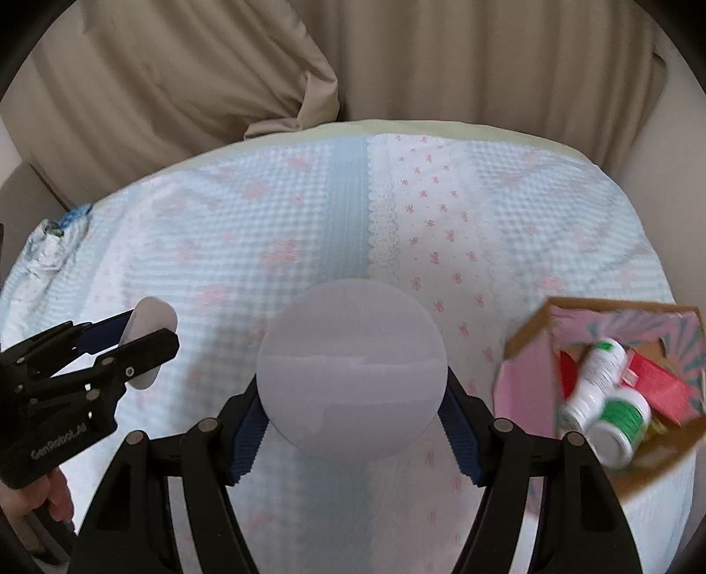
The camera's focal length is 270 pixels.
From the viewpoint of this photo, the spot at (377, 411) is 7.9 cm away.
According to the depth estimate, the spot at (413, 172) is 37.0 cm from the camera.
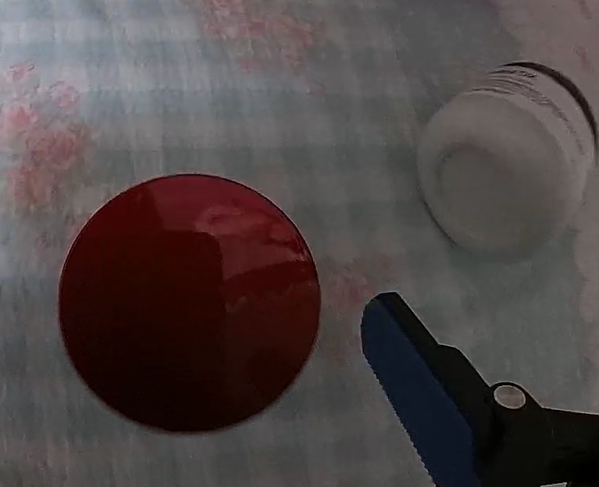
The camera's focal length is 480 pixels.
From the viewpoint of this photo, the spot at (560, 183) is 12.6 cm away.
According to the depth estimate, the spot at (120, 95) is 12.4 cm from the camera.
